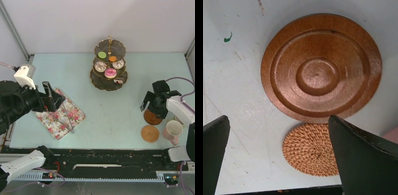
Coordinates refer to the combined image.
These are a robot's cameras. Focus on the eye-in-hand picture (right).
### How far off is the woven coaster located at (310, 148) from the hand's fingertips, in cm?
9.9 centimeters

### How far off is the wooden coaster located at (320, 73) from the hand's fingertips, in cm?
6.2 centimeters

